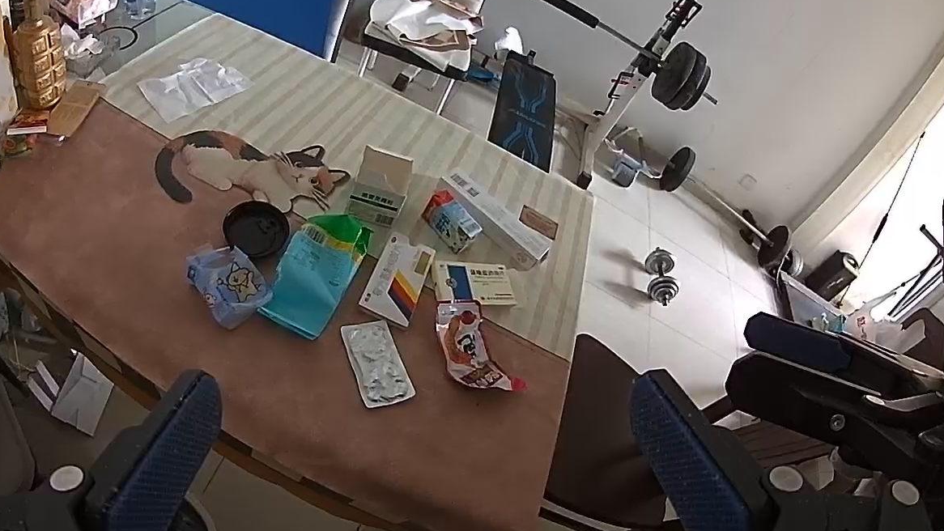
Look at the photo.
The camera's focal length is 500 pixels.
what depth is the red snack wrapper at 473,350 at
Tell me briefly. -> The z-distance from the camera to the red snack wrapper at 473,350 is 64.3 cm.
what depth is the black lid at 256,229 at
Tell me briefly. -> The z-distance from the camera to the black lid at 256,229 is 64.6 cm.
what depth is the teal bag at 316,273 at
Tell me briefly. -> The z-distance from the camera to the teal bag at 316,273 is 61.2 cm.
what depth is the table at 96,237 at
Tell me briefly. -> The z-distance from the camera to the table at 96,237 is 55.4 cm.
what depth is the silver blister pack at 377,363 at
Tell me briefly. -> The z-distance from the camera to the silver blister pack at 377,363 is 59.1 cm.
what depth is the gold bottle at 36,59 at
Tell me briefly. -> The z-distance from the camera to the gold bottle at 36,59 is 56.0 cm.
